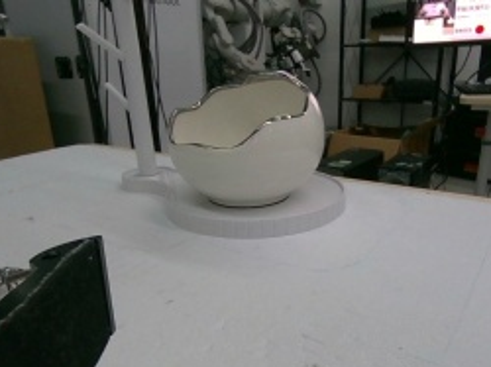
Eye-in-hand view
**Can you estimate how wide the white eggshell-shaped bowl actually is?**
approximately 0.121 meters

